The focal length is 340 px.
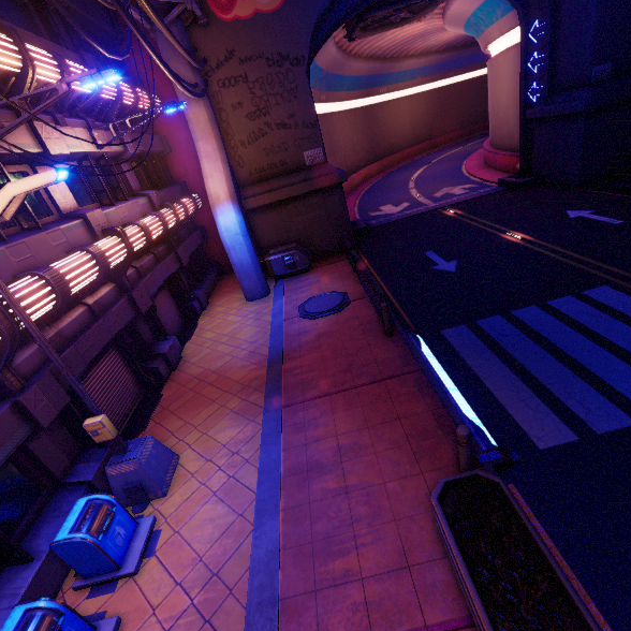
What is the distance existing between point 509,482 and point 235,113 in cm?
1745

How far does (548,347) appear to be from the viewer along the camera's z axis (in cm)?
827

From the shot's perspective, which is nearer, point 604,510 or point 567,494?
point 604,510

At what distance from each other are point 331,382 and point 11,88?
10.6m

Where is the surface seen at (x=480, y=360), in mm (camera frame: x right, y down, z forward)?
(4181, 1139, 8539)

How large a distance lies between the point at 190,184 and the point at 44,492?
53.4 feet

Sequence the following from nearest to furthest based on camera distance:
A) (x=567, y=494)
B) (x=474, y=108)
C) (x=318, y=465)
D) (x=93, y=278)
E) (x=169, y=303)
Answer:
1. (x=567, y=494)
2. (x=318, y=465)
3. (x=93, y=278)
4. (x=169, y=303)
5. (x=474, y=108)

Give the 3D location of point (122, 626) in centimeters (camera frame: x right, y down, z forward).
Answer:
(-294, 477, 523)

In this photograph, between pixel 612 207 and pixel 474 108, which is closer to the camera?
pixel 612 207

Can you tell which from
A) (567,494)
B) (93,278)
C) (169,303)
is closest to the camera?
(567,494)

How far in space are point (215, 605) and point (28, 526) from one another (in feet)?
13.1

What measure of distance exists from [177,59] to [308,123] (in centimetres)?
579

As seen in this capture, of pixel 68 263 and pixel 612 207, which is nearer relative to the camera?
pixel 68 263

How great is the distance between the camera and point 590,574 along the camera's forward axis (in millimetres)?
4335

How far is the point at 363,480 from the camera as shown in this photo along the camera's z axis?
6272 mm

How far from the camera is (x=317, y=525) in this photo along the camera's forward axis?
576 cm

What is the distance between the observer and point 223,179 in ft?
47.7

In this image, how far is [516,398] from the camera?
282 inches

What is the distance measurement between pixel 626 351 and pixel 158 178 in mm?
18988

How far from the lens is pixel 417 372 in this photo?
27.8 feet

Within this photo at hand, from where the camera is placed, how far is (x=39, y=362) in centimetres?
735

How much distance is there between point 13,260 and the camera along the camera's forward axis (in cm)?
714

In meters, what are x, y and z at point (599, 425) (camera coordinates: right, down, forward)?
(5.24, 2.03, 6.12)
